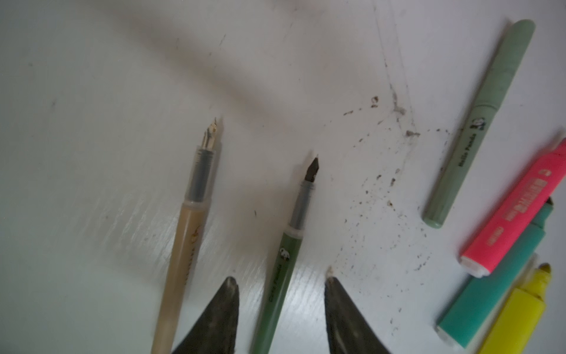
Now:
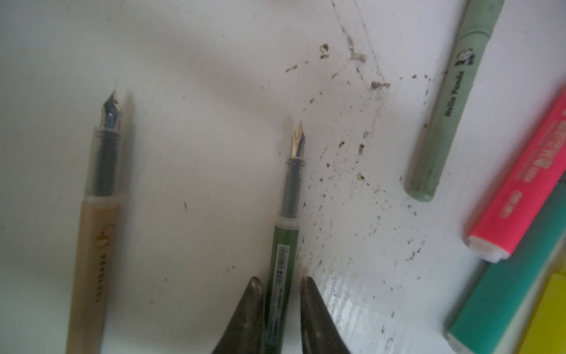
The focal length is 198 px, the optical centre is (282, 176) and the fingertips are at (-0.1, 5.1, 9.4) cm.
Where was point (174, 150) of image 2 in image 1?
[251, 167]
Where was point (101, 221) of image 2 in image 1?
[196, 222]
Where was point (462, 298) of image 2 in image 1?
[450, 302]
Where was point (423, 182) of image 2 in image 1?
[436, 214]
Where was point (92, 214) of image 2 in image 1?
[189, 215]
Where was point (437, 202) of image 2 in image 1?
[443, 229]
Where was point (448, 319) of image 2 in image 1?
[439, 316]
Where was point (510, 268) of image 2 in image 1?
[488, 282]
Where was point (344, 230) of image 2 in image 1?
[372, 243]
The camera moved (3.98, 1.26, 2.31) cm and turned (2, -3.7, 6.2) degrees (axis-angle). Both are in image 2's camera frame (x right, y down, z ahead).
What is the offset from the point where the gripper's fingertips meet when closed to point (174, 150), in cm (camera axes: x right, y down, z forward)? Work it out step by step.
In image 1: (251, 167)
Lens distortion: small
With the camera's turn undone = (251, 167) rotated by (-2, 3.7, -6.2) degrees = (264, 177)
Shift in x = 264 − 174 = 90 px
Pixels from centre = 264 − 282 = -18 px
Depth = (focal length × move right − pixels from centre × move ahead) / shift = (198 × 3.98 − (-18) × 2.31) / 90 = (788.04 − (-41.58)) / 90 = 829.62 / 90 = 9.2 cm
Right of the camera = (x − centre x) × depth / focal length = (174 − 282) × 9.2 / 198 = -5.0 cm
Down from the camera = (y − centre y) × depth / focal length = (150 − 176) × 9.2 / 198 = -1.2 cm
Offset = (right, down, depth) − fingertips = (-5.0, -1.2, 9.2) − (-0.1, 5.1, 9.4) = (-4.9, -6.3, -0.2) cm
Is that point where the fingertips would close? no
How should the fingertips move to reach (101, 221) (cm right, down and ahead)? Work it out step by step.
In image 1: (196, 222)
Lens distortion: small
With the camera's turn undone = (196, 222) rotated by (-2, 3.7, -6.2) degrees = (216, 236)
Shift in x = 216 − 101 = 115 px
Pixels from centre = 216 − 282 = -66 px
Depth = (focal length × move right − pixels from centre × move ahead) / shift = (198 × 3.98 − (-66) × 2.31) / 115 = (788.04 − (-152.46)) / 115 = 940.5 / 115 = 8.2 cm
Right of the camera ≈ -7.5 cm
Down from the camera ≈ 1.7 cm
Offset = (right, down, depth) − fingertips = (-7.5, 1.7, 8.2) − (-0.1, 5.1, 9.4) = (-7.4, -3.4, -1.2) cm
Is that point where the fingertips would close? no
